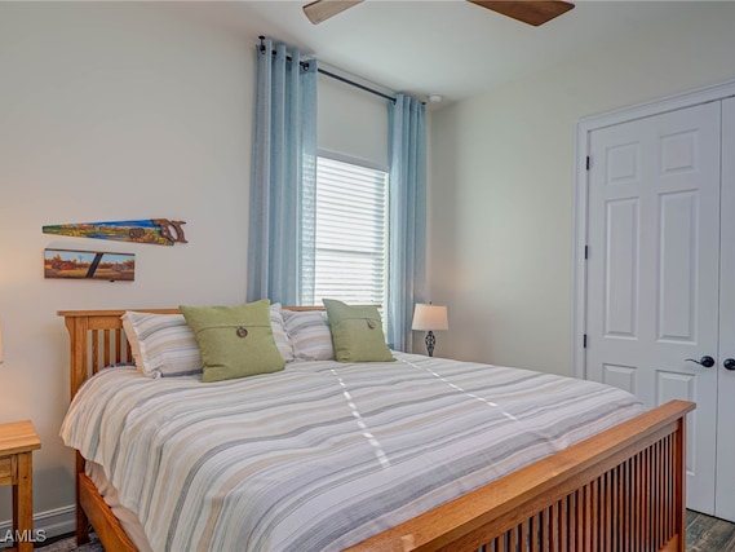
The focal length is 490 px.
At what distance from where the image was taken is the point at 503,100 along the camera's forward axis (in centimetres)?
381

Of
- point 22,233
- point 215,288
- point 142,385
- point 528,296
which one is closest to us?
point 142,385

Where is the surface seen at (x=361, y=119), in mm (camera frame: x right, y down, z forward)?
(-50, -1234, 3850)

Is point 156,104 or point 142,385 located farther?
point 156,104

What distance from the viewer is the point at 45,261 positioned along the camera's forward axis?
8.05 feet

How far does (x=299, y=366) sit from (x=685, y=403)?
69.4 inches

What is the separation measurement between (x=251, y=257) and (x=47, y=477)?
159 centimetres

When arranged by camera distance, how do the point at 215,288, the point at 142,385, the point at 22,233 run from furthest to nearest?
the point at 215,288, the point at 22,233, the point at 142,385

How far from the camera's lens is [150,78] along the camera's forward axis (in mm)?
2800

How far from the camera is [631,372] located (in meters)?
3.06

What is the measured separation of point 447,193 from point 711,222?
6.52ft

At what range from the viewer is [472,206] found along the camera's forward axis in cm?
402

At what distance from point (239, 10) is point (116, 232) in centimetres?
147

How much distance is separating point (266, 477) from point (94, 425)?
1.26 metres

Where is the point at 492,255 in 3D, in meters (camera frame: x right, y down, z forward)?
(0.99, -0.16, 3.86)

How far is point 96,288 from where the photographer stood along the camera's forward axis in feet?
8.58

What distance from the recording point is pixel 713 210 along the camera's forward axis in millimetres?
2698

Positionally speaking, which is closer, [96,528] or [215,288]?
[96,528]

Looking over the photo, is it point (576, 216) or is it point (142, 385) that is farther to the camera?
point (576, 216)

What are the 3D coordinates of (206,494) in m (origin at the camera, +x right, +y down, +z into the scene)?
(-0.39, 0.53, 1.18)

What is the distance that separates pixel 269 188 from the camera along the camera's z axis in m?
3.20

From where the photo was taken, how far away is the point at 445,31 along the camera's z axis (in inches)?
120

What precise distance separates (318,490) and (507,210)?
3.12 meters
